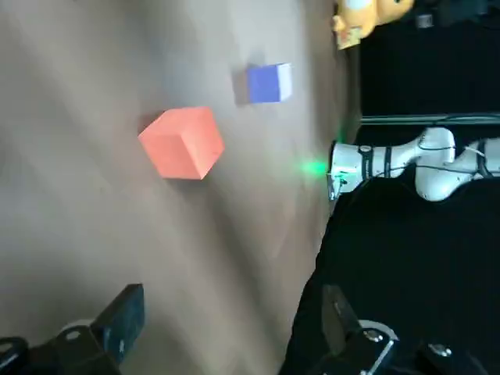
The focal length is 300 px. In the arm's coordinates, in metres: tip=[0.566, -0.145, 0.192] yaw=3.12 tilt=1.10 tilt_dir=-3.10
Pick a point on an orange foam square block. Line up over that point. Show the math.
Orange foam square block: pixel (183, 144)
Spot straight below the gripper: (34, 246)
Offset right in the picture ~ 0.117 m
Offset up in the picture ~ 0.089 m
Picture right, in the arm's axes = (cos(yaw), sin(yaw)) = (cos(3.12), sin(3.12)) = (-1.000, 0.022)
Picture up, in the arm's axes = (-sin(yaw), cos(yaw)) = (-0.022, -1.000)
Move = offset right * picture right + offset up * picture up = 0.117 * (-1.000, 0.022) + 0.089 * (-0.022, -1.000) = (-0.119, -0.086) m
Goal = tip + move = (0.566, -0.145) + (-0.119, -0.086) = (0.447, -0.231) m
Length of the move = sqrt((-0.119)**2 + (-0.086)**2) = 0.147 m
Lined up already (within 0.02 m)? 0.147 >= 0.02, so no
